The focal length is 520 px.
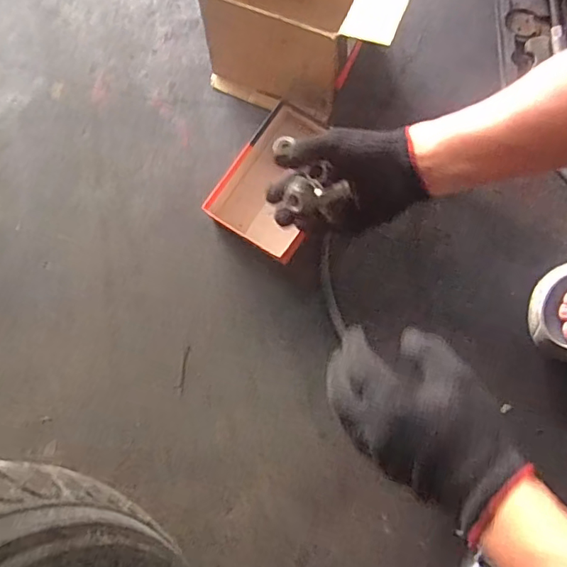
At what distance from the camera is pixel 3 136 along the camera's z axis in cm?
76.9

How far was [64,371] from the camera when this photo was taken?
2.310 feet

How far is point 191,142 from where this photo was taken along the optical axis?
0.735 metres

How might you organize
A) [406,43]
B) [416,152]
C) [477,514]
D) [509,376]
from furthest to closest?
[406,43]
[509,376]
[416,152]
[477,514]

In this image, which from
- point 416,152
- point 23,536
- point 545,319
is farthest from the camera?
point 545,319

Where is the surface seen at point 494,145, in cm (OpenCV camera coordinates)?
(18.8, -12.2, 42.6)

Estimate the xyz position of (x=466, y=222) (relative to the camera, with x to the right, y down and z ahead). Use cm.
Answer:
(24.4, -8.2, 65.1)

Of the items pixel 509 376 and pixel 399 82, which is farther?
pixel 399 82

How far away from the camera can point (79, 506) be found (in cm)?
29.9

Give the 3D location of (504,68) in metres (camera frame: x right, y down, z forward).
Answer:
(0.309, -0.301, 0.663)

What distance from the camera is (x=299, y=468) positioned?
654mm

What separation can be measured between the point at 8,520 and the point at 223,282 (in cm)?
45.0

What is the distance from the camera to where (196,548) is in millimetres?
652

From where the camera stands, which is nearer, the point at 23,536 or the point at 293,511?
the point at 23,536

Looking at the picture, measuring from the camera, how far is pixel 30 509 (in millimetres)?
267

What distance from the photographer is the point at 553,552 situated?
12.34 inches

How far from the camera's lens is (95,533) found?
11.51 inches

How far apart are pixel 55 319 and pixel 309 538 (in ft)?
1.370

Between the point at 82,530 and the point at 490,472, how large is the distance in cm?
24.2

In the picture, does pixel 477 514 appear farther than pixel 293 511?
No

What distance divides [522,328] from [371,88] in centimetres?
40.6

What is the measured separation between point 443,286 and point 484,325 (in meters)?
0.073

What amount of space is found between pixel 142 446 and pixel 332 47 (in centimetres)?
53.4
